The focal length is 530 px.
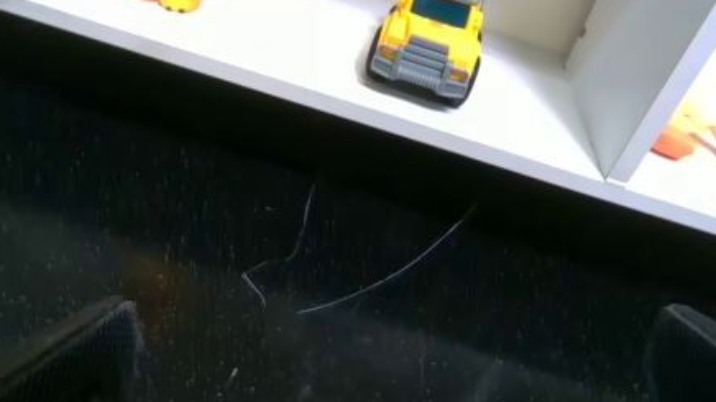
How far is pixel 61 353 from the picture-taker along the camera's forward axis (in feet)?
0.263

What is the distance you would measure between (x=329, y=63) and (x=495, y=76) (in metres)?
0.126

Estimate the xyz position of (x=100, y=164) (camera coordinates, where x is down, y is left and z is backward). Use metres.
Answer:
(-0.024, 0.167, -0.346)

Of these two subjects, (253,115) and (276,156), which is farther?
(253,115)

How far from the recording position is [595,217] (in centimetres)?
43.5

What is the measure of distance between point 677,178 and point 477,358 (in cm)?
16.5

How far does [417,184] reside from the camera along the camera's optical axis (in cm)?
41.4

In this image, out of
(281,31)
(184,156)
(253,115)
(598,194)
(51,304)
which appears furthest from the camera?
(253,115)

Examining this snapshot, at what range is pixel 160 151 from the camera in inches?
14.59

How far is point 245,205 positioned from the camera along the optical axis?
0.349 m

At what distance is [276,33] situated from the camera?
0.344 metres

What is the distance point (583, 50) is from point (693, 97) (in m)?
0.093

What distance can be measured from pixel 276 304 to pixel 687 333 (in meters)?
0.231

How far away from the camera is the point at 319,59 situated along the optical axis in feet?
1.075

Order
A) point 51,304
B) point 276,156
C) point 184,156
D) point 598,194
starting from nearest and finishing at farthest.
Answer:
point 51,304, point 598,194, point 184,156, point 276,156

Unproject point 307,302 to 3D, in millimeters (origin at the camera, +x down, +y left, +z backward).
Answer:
(56, 28, -298)

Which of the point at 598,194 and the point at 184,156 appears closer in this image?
the point at 598,194

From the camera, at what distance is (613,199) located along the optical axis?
0.985ft

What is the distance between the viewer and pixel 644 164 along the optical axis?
323 millimetres

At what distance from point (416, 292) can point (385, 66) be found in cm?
13.5

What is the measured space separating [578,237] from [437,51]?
0.205m

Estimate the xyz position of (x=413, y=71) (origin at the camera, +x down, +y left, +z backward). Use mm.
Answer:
(-73, -31, -295)

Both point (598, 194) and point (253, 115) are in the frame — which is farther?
point (253, 115)
